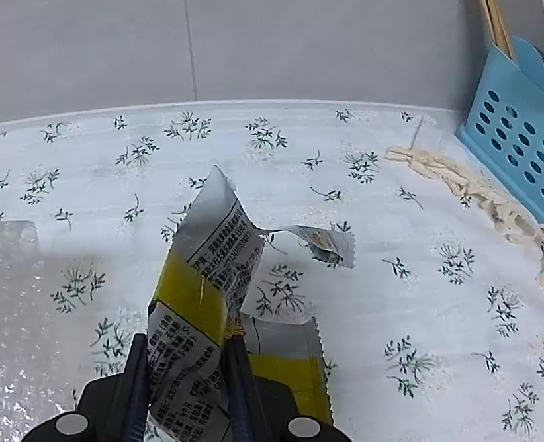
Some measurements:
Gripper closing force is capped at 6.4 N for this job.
### Could you work out the distance between the torn silver-and-yellow snack wrapper at <216, 268> and the spot at <423, 8>, in millimetres?
379 mm

### Does the gap between the lens and the blue perforated utensil holder at <533, 149> exceed 230 mm?
yes

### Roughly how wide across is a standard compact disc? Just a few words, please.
About 12 centimetres

### Find the distance between the torn silver-and-yellow snack wrapper at <216, 268> and the camera. In millimetres, please.
118 mm

### How far is the spot at <432, 404> from me, looking through this camera, in millimetres?
255 mm

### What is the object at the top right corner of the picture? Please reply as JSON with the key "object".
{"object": "blue basket with holes"}

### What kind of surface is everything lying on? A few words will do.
White cloth with a leafy plant pattern

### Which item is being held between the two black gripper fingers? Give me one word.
Wrapper

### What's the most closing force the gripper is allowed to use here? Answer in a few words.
6.4 N

